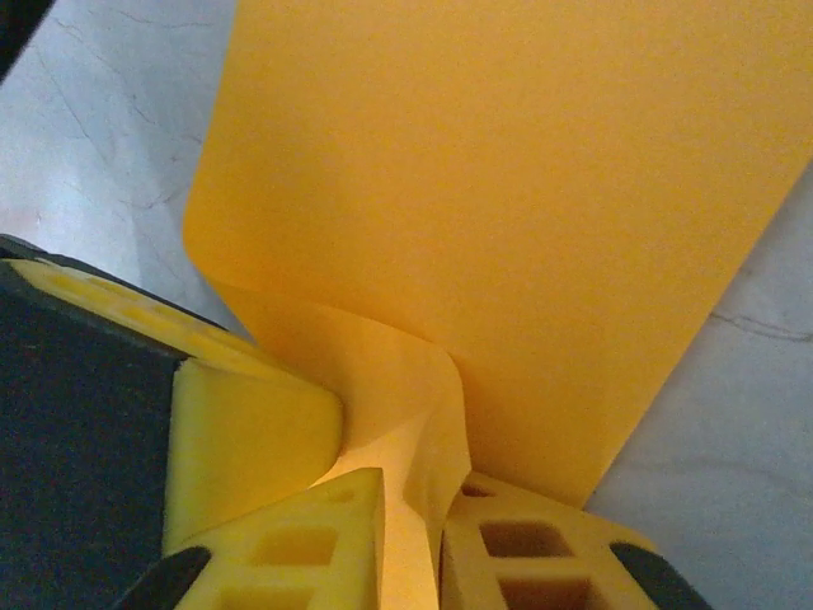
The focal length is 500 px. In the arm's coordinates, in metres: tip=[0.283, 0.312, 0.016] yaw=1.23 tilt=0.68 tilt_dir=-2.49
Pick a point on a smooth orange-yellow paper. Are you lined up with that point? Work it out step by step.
Smooth orange-yellow paper: at (535, 187)
Going straight down, the gripper lands at: (409, 494)
Gap right in the picture ≈ 0.023 m
Gap up in the picture ≈ 0.054 m
Picture right, in the arm's axes = (cos(yaw), sin(yaw)) = (cos(1.23), sin(1.23)) = (0.334, 0.942)
Picture up, in the arm's axes = (-sin(yaw), cos(yaw)) = (-0.942, 0.334)
Move = gap right * picture right + gap up * picture up = 0.023 * (0.334, 0.942) + 0.054 * (-0.942, 0.334) = (-0.043, 0.040) m
Goal = tip + move = (0.283, 0.312) + (-0.043, 0.040) = (0.240, 0.352) m
Length of the move = sqrt((-0.043)^2 + 0.040^2) = 0.059 m
Lined up (within 0.02 m)? 0.059 >= 0.02, so no
